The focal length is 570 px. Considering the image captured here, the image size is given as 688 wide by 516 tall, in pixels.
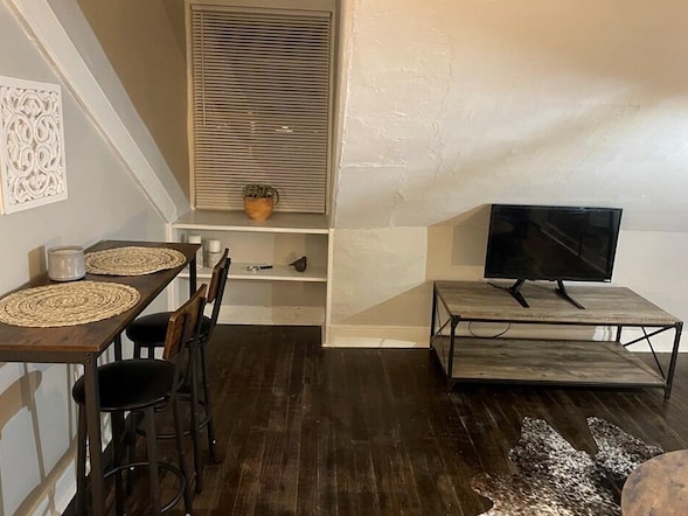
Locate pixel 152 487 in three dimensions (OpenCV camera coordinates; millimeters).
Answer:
(-627, 752, 1893)

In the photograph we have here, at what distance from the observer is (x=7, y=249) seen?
1867mm

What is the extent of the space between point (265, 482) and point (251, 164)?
7.78ft

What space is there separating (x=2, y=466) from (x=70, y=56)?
4.80 feet

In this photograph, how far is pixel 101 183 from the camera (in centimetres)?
256

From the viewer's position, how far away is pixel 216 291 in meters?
2.32

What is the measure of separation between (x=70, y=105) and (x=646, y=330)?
151 inches

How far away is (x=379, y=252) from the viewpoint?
3776mm

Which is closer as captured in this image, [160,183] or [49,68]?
[49,68]

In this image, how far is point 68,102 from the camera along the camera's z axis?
7.30ft

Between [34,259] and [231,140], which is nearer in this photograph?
[34,259]

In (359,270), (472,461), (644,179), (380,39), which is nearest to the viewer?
(380,39)

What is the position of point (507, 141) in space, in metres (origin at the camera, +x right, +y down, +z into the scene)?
(0.83, -0.59, 2.87)

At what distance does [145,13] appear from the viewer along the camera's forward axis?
3.02 m

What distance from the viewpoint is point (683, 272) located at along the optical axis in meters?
3.92

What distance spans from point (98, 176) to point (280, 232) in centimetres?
169

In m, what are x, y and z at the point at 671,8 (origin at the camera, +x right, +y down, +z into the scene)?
(1.22, -0.93, 2.11)

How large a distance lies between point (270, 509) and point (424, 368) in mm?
1613

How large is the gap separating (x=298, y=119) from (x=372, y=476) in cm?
252

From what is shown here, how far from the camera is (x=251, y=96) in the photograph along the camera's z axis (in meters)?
4.03

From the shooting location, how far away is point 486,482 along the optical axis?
2.52 meters

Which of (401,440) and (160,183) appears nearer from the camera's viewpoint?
(401,440)

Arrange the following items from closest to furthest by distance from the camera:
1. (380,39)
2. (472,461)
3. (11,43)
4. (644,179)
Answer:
1. (11,43)
2. (380,39)
3. (472,461)
4. (644,179)
